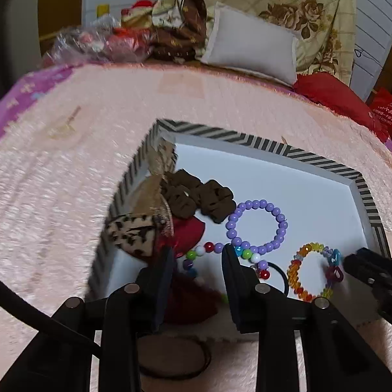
distance from camera to the point at 43,197 (centimetres)	19.0
distance from camera to the point at 129,311 (centimetres)	6.8
distance from camera to the point at 40,118 (centimetres)	28.1
distance from camera to the point at 255,137 (centimetres)	24.1
